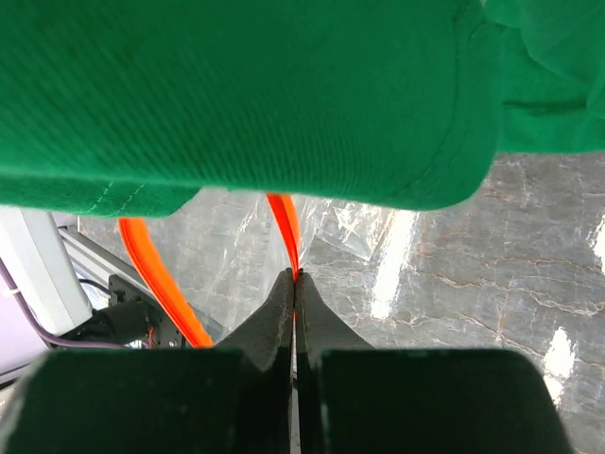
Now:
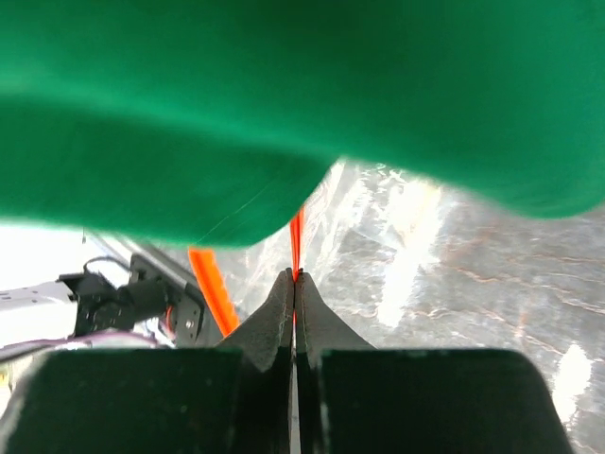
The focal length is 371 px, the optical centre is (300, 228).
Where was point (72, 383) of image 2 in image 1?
on the gripper
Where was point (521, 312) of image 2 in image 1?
[499, 316]
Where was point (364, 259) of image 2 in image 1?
[341, 270]
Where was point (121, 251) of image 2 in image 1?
[98, 272]
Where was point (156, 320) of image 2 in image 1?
[139, 341]
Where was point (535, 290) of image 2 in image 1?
[511, 294]
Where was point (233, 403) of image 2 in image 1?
on the gripper
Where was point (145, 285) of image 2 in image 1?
[124, 306]
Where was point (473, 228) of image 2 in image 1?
[446, 234]
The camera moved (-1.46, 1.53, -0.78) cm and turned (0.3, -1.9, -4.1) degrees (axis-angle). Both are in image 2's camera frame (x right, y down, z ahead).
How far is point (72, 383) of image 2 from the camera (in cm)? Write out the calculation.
In image 1: it moves with the camera, so can't triangulate
Depth ~ 3.2 cm
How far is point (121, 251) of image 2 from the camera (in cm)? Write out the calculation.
In image 1: (98, 272)
Lens distortion: small
Corrected for the turn = (98, 272) rotated by (-0.3, 1.9, 4.1) degrees = (111, 259)
Disparity in x = 111 - 121 = -10 px
Pixels from centre = 111 - 300 = -189 px
Depth = (focal length * move right - pixels from centre * move ahead) / disparity = (371 * (-1.46) - (-189) * (-0.78)) / (-10) = (-541.66 - 147.42) / (-10) = -689.08 / (-10) = 68.9 cm
